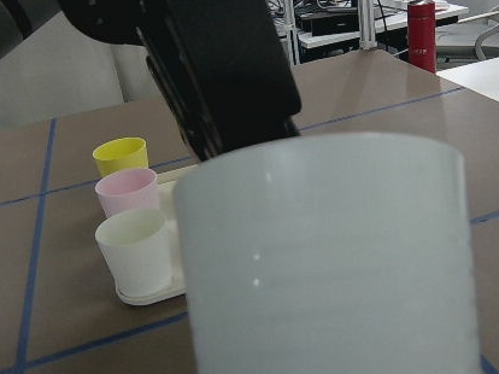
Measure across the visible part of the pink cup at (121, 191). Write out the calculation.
Actual size ≈ 7.2 cm
Edge pixels: (97, 196), (157, 185)
Size in the image = √((157 − 97)² + (196 − 185)²) = 61 px
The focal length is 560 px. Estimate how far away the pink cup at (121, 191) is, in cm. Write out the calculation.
Depth = focal length × actual size / size in the image = 560 × 7.2 / 61 = 66.1 cm
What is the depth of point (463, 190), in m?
0.156
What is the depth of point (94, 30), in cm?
24.8
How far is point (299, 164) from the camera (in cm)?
13.3
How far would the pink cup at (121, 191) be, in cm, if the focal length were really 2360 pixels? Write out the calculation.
Depth = focal length × actual size / size in the image = 2360 × 7.2 / 61 = 278.6 cm
